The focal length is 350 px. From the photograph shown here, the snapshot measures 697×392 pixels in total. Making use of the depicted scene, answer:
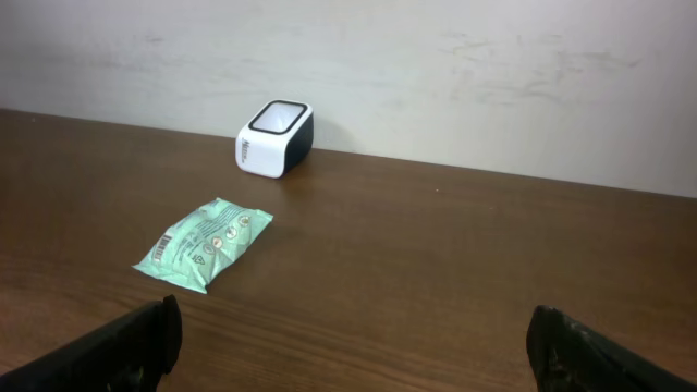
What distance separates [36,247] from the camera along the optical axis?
38.4 centimetres

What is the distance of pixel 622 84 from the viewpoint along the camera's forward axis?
0.49 m

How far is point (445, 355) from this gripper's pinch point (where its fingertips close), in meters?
0.23

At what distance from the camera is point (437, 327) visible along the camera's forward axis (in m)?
0.31

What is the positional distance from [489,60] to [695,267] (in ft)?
1.17

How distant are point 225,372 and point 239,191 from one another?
289 millimetres

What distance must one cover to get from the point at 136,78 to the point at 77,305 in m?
0.52

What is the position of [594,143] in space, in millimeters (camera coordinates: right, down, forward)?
(383, -79, 539)

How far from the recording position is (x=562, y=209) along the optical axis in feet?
1.63

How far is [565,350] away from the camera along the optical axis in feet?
0.26

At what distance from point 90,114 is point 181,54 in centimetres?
29.1

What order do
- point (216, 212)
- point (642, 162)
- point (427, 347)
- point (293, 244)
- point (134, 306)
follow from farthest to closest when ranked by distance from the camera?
point (642, 162)
point (293, 244)
point (216, 212)
point (134, 306)
point (427, 347)

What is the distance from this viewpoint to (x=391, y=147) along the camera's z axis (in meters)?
0.62

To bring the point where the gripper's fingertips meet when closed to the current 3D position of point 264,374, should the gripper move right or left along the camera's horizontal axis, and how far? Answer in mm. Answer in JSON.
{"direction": "left", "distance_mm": 61}

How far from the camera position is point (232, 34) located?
1.966ft

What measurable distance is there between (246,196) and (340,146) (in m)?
0.22

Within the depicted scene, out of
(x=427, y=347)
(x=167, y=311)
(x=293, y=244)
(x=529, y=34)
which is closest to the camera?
(x=167, y=311)

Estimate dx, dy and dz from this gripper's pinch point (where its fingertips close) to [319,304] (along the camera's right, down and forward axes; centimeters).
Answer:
(-2.4, 6.7, 23.4)

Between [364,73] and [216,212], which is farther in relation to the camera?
[364,73]

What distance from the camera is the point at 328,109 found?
0.62 metres

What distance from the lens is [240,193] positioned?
19.95 inches

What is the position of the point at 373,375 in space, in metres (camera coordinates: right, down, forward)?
(0.021, 0.137, 0.268)

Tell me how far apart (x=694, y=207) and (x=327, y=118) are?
578mm

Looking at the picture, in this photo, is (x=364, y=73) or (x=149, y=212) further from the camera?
(x=364, y=73)

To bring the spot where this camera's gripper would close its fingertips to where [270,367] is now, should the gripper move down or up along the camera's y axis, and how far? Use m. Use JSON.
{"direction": "down", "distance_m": 0.098}

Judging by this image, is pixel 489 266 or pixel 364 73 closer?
pixel 489 266

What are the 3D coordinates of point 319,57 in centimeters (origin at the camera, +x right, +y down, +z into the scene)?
(-4.2, -22.7, 58.2)
